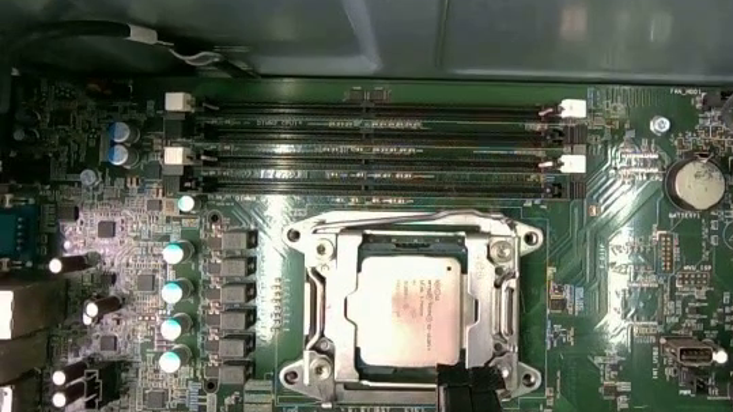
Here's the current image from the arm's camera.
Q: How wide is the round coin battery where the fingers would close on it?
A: Roughly 1 inch
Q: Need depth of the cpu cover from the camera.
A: Roughly 8 inches
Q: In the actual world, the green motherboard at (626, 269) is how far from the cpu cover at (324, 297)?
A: Roughly 5 inches
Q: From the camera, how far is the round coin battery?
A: Roughly 8 inches
